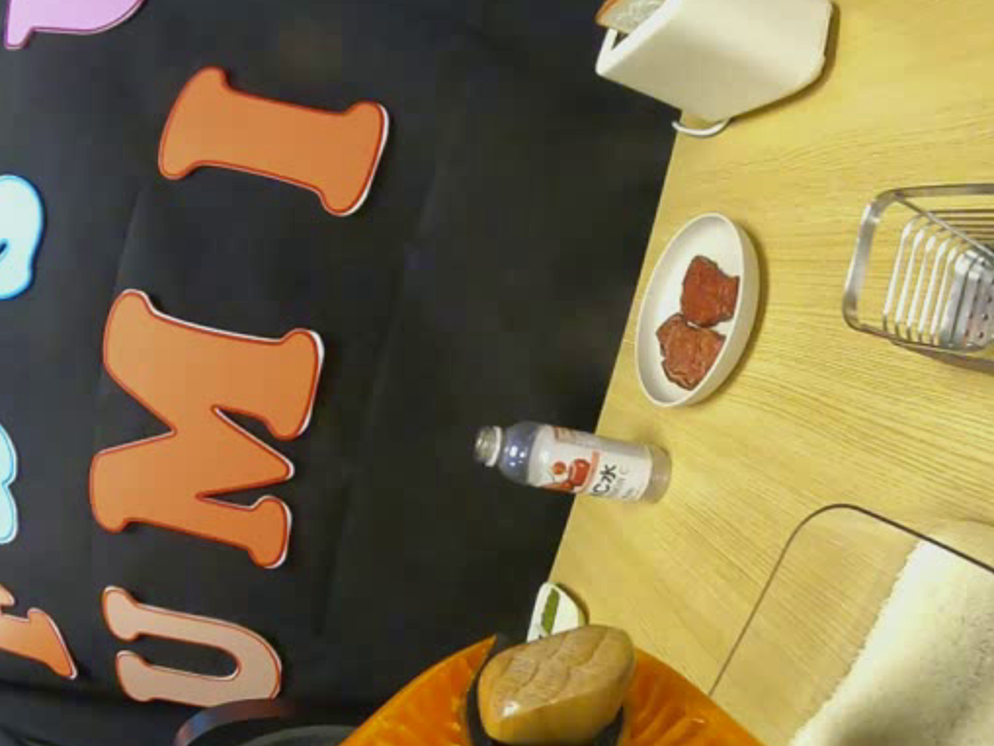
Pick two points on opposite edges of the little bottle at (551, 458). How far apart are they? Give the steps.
Real size ≈ 19.4 cm
Opposite edges: (474, 443), (664, 481)
Apparent size = √((664 − 474)² + (481 − 443)²) = 194 px
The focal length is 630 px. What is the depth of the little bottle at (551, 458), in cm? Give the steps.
Distance = focal length × real size ÷ apparent size = 630 × 19.4 ÷ 194 = 63.0 cm
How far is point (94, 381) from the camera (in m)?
0.705
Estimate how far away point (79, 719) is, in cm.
76.6
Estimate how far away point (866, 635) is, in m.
0.321
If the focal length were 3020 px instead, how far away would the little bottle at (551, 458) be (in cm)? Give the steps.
Distance = focal length × real size ÷ apparent size = 3020 × 19.4 ÷ 194 = 302.0 cm
